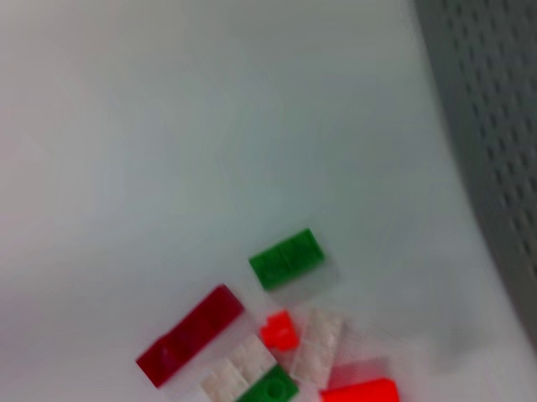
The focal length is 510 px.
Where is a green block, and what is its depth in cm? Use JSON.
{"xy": [295, 255], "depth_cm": 23.7}
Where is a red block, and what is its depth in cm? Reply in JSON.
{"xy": [221, 307], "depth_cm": 22.8}
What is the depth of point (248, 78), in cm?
26.2
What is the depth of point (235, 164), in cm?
25.0
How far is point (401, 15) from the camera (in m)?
0.273
